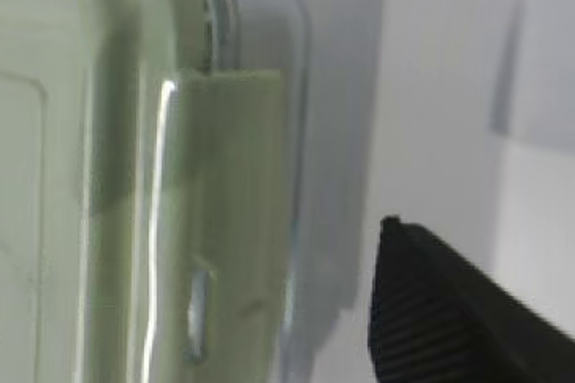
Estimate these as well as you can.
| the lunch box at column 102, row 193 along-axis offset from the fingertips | 0.02 meters |
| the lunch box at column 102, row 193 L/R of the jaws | left |
